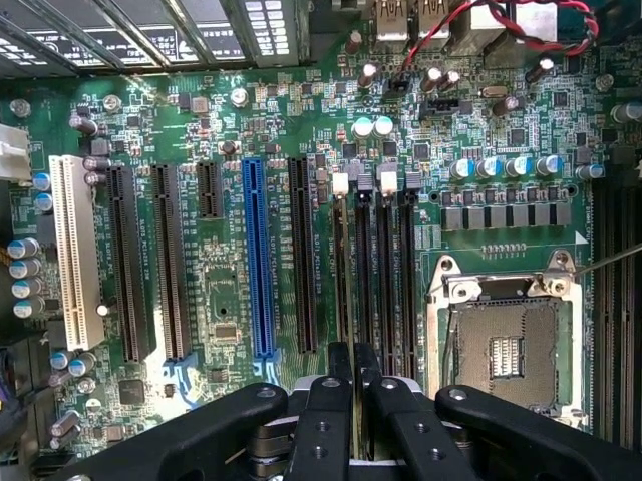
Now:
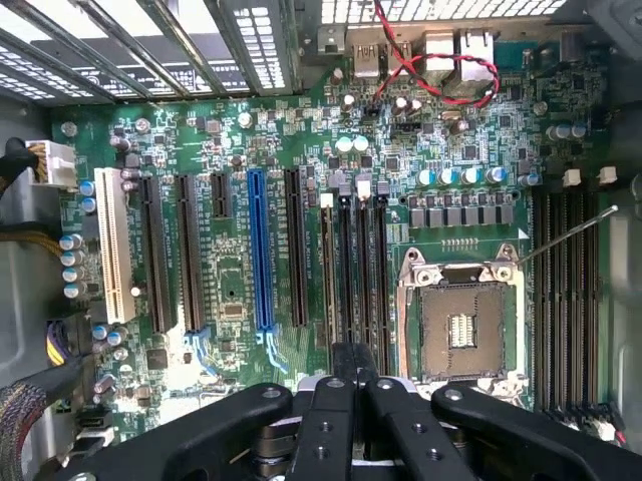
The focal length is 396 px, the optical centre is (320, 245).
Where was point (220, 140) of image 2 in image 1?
[208, 122]
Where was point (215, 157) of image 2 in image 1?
[202, 143]
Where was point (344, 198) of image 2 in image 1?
[363, 194]
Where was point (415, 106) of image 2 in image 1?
[453, 79]
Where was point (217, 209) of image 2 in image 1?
[204, 208]
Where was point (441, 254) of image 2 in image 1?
[481, 262]
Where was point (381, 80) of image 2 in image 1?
[408, 48]
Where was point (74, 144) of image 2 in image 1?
[27, 127]
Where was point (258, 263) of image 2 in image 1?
[255, 273]
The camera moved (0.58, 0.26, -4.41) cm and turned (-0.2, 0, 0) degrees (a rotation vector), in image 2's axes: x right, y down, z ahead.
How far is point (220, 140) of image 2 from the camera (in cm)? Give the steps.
Match in image 1: (208, 122)
Lens distortion: small
Without the rotation = (208, 122) rotated by (0.2, 0, 0) degrees = (208, 120)
Disparity in y = 120 - 140 = -20 px
Pixels from centre = 120 - 245 = -125 px
Depth = (focal length · move down - pixels from centre · move ahead) / disparity = (396 · 0.26 - (-125) · (-4.41)) / (-20) = (102.96 - 551.25) / (-20) = -448.29 / (-20) = 22.4 cm
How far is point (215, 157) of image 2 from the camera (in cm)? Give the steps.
Match in image 1: (202, 143)
Lens distortion: small
Without the rotation = (202, 143) rotated by (0.2, 0, 0) degrees = (202, 142)
Disparity in y = 142 - 157 = -15 px
Pixels from centre = 142 - 245 = -103 px
Depth = (focal length · move down - pixels from centre · move ahead) / disparity = (396 · 0.26 - (-103) · (-4.41)) / (-15) = (102.96 - 454.23) / (-15) = -351.27 / (-15) = 23.4 cm
